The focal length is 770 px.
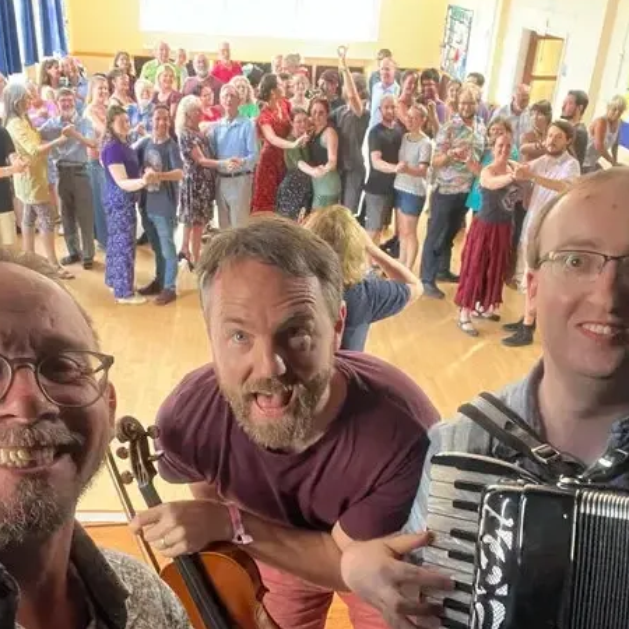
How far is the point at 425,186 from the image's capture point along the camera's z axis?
20.4 ft

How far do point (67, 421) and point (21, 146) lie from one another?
17.7ft

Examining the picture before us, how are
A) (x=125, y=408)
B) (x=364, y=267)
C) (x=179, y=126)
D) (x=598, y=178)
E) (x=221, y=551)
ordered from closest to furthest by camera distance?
(x=598, y=178) → (x=221, y=551) → (x=364, y=267) → (x=125, y=408) → (x=179, y=126)

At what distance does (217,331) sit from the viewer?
1719 millimetres

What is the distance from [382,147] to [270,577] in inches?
180

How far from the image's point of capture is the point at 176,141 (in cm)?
594

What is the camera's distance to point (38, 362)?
1.07 metres

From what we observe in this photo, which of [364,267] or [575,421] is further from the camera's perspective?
[364,267]

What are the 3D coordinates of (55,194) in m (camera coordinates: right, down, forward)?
(-2.24, -1.03, 6.64)

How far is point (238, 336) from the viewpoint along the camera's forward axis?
1683 millimetres

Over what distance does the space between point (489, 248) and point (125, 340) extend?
272 centimetres

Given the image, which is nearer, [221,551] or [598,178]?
[598,178]

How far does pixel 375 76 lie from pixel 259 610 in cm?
859

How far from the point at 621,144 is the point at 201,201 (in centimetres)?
411

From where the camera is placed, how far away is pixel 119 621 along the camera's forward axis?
3.88 feet

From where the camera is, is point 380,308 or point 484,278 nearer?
point 380,308

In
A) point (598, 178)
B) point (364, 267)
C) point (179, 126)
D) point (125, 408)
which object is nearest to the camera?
point (598, 178)

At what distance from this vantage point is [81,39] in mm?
14780

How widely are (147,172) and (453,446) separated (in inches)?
180

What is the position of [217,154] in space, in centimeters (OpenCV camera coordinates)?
(-77, -126, 611)

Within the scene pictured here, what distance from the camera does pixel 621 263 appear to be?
4.55ft

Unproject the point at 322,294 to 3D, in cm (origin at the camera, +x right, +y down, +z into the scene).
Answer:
(2, -5, 175)

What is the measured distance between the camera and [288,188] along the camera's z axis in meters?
6.27
